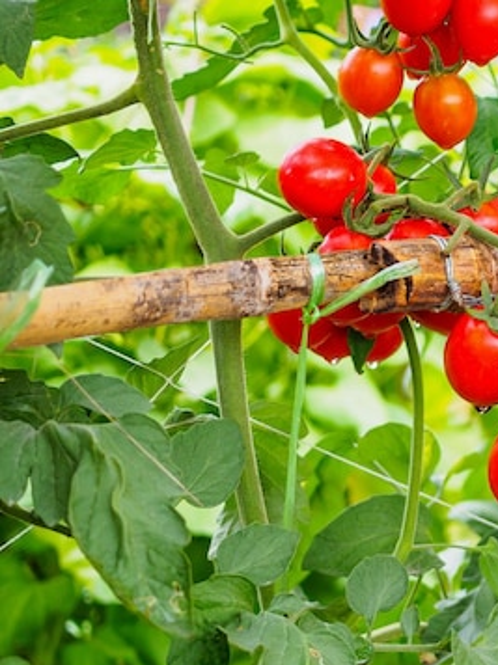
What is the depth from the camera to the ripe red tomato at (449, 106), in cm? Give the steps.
Opposite edges: (444, 73), (444, 150)
Real span across the line of sight ~ 2.8 cm
Span in pixels = 150 - 73 = 77 px
Focal length ~ 2760 px
Distance = focal length * real span / span in pixels = 2760 * 2.8 / 77 = 100.4 cm
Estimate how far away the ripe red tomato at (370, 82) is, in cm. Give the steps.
Opposite edges: (371, 48), (371, 118)
Real span across the line of sight ~ 2.5 cm
Span in pixels = 118 - 48 = 70 px
Distance = focal length * real span / span in pixels = 2760 * 2.5 / 70 = 98.6 cm
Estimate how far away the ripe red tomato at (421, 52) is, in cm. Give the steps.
Opposite edges: (400, 60), (458, 45)
Real span across the line of sight ~ 2.2 cm
Span in pixels = sqrt((458 - 400)**2 + (60 - 45)**2) = 60 px
Distance = focal length * real span / span in pixels = 2760 * 2.2 / 60 = 101.2 cm
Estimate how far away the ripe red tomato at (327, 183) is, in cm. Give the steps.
Opposite edges: (277, 178), (366, 178)
Real span across the line of sight ~ 3.0 cm
Span in pixels = 366 - 277 = 89 px
Distance = focal length * real span / span in pixels = 2760 * 3.0 / 89 = 93.0 cm
